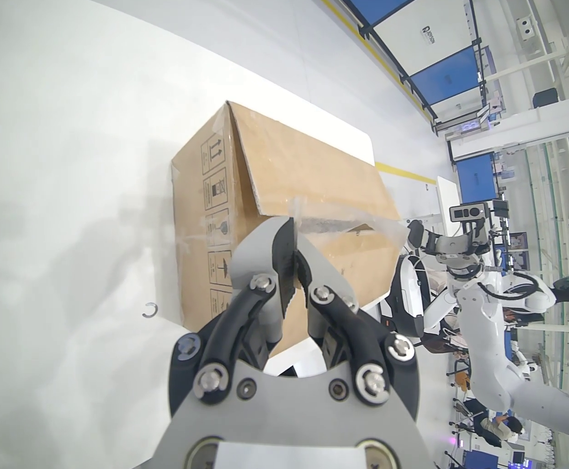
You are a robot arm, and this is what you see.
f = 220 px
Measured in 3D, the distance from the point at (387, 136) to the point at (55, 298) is 3198 millimetres.
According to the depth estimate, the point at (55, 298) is 220 millimetres from the camera.
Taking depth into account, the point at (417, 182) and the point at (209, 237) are 3955 millimetres apart.
